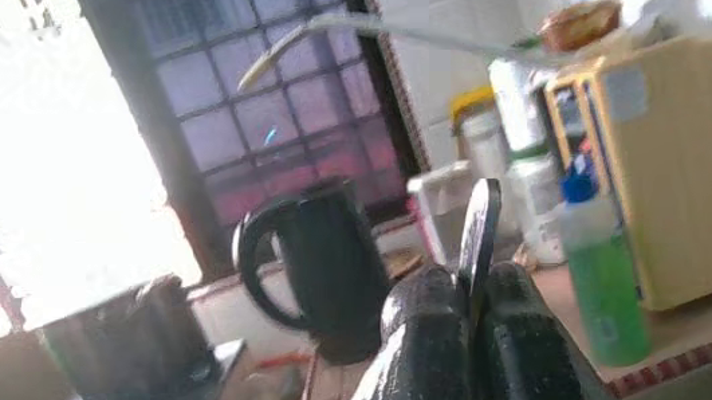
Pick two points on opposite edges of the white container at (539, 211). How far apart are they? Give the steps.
Physical size ≈ 17.6 cm
Endpoints: (528, 159), (551, 264)
Size in the image = √((551 - 528)² + (264 - 159)²) = 107 px
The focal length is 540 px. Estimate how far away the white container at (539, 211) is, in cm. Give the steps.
Distance = focal length · physical size / size in the image = 540 · 17.6 / 107 = 88.8 cm
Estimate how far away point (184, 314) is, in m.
0.931
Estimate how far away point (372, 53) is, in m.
1.138
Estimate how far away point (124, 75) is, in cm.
115.7
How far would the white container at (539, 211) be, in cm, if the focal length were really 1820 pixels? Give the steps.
Distance = focal length · physical size / size in the image = 1820 · 17.6 / 107 = 299.4 cm
